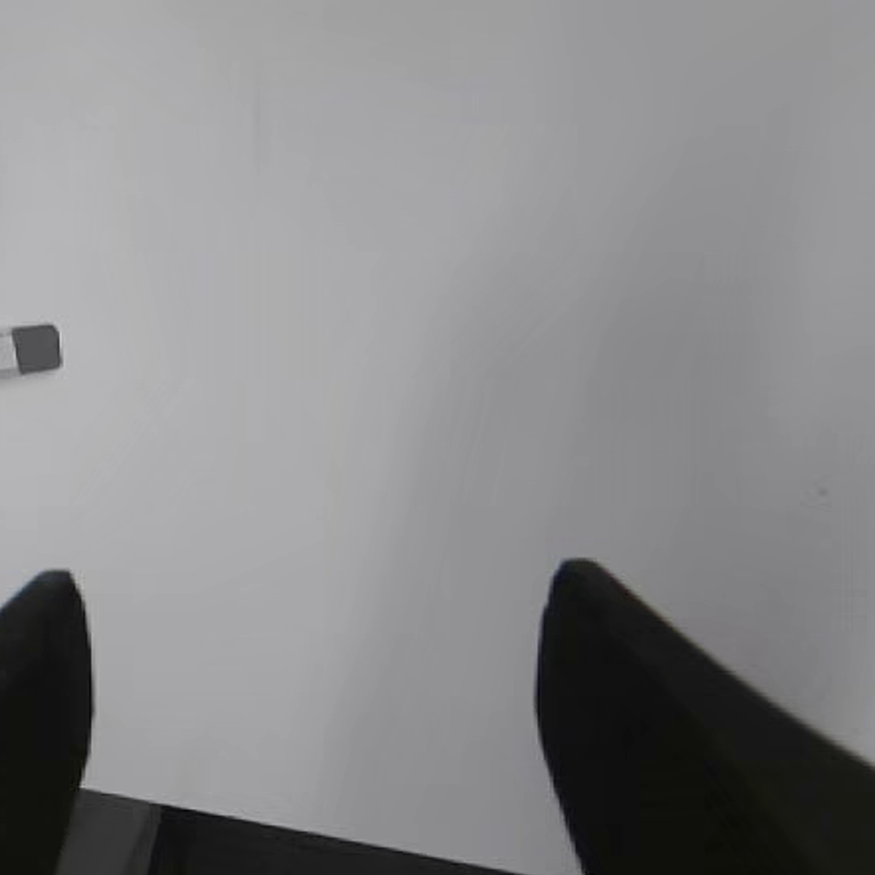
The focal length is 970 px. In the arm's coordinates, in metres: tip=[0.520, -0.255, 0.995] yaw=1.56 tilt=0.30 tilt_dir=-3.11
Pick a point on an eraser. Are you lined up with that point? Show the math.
Eraser: pixel (26, 350)
Where the gripper would land: (314, 432)
Offset right in the picture ≈ -0.093 m
Offset up in the picture ≈ 0.028 m
Picture right, in the arm's axes = (cos(yaw), sin(yaw)) = (cos(1.56), sin(1.56)) = (0.011, 1.000)
Picture up, in the arm's axes = (-sin(yaw), cos(yaw)) = (-1.000, 0.011)
Move = offset right · picture right + offset up · picture up = -0.093 · (0.011, 1.000) + 0.028 · (-1.000, 0.011) = (-0.029, -0.093) m
Target = tip + move = (0.520, -0.255) + (-0.029, -0.093) = (0.491, -0.348) m
Distance to move = √((-0.029)² + (-0.093)²) = 0.097 m
Lined up (within 0.02 m)? 0.097 ≥ 0.02, so no
